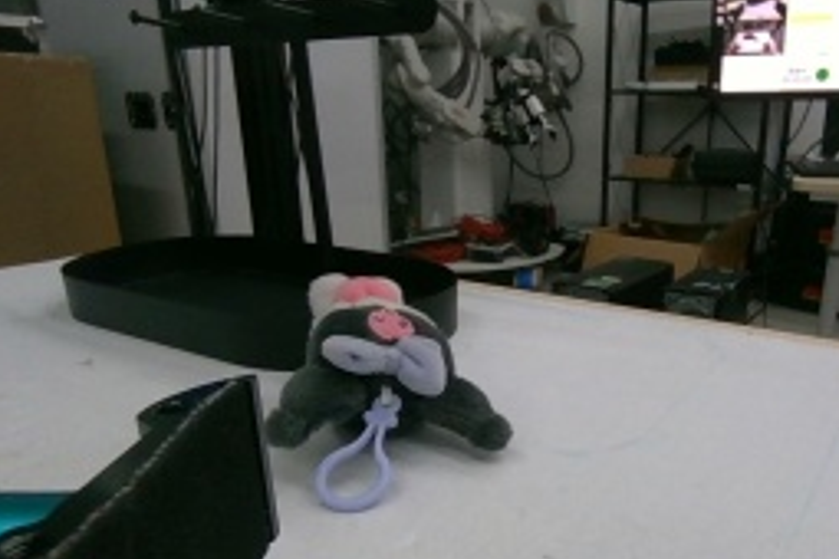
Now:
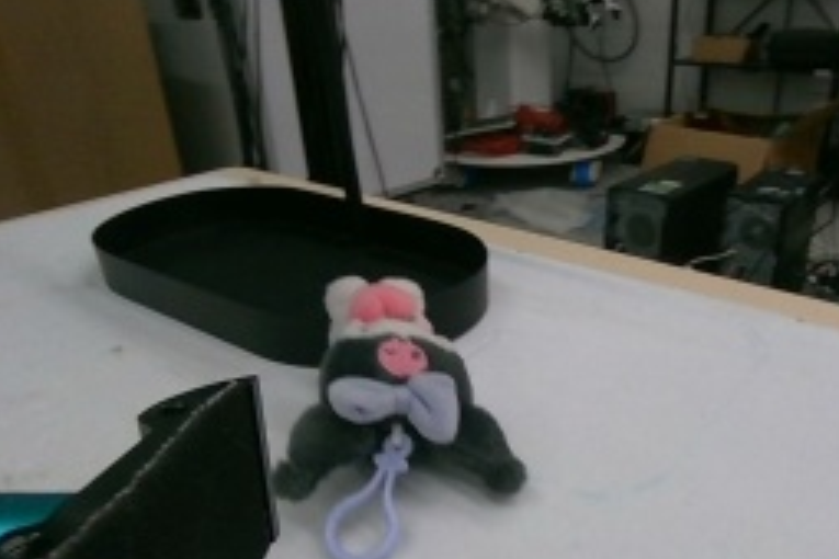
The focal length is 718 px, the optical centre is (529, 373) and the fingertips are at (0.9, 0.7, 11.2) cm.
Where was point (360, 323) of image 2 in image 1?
[346, 303]
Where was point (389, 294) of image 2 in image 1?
[372, 285]
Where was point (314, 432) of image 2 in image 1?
[306, 385]
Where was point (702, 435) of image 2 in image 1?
[671, 410]
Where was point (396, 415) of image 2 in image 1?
[385, 374]
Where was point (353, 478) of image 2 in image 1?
[343, 435]
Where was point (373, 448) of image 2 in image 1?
[363, 405]
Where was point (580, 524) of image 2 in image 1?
[565, 474]
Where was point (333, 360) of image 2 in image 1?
[324, 326]
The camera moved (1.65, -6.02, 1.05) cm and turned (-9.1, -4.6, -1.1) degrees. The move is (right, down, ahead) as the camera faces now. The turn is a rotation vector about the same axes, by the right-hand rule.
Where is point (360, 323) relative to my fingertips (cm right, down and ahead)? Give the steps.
Same point in image 1: (346, 303)
Lens distortion: small
Corrected for the turn = (346, 303) rotated by (9.1, 4.6, 1.1) degrees = (405, 184)
Shift in y = 184 - 323 = -139 px
Pixels from centre = 184 - 373 = -189 px
Depth = (focal length · move down - pixels from centre · move ahead) / shift = (718 · (-6.02) - (-189) · 1.05) / (-139) = (-4322.36 - (-198.45)) / (-139) = -4123.91 / (-139) = 29.7 cm
Right of the camera = (x - centre x) · depth / focal length = (360 - 529) · 29.7 / 718 = -7.0 cm
Down from the camera = (y - centre y) · depth / focal length = (323 - 373) · 29.7 / 718 = -2.1 cm
From the fingertips = (right, down, depth) - fingertips = (-7.0, -2.1, 29.7) - (0.9, 0.7, 11.2) = (-7.9, -2.8, 18.5) cm
Would the fingertips close on that exact spot? no
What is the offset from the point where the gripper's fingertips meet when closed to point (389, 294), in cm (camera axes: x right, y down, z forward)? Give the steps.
Same point in image 1: (372, 285)
Lens distortion: small
Corrected for the turn = (372, 285) rotated by (9.1, 4.6, 1.1) degrees = (430, 165)
Shift in y = 165 - 294 = -129 px
Pixels from centre = 165 - 373 = -208 px
Depth = (focal length · move down - pixels from centre · move ahead) / shift = (718 · (-6.02) - (-208) · 1.05) / (-129) = (-4322.36 - (-218.4)) / (-129) = -4103.96 / (-129) = 31.8 cm
Right of the camera = (x - centre x) · depth / focal length = (389 - 529) · 31.8 / 718 = -6.2 cm
Down from the camera = (y - centre y) · depth / focal length = (294 - 373) · 31.8 / 718 = -3.5 cm
From the fingertips = (right, down, depth) - fingertips = (-6.2, -3.5, 31.8) - (0.9, 0.7, 11.2) = (-7.1, -4.2, 20.6) cm
Would the fingertips close on that exact spot? no
